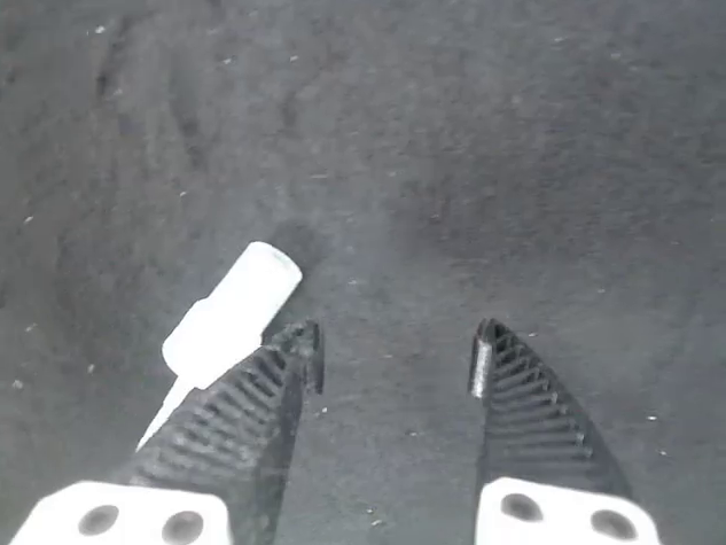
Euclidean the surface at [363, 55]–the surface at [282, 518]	15.3 centimetres
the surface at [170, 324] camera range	16.2 centimetres
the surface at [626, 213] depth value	13.9 centimetres
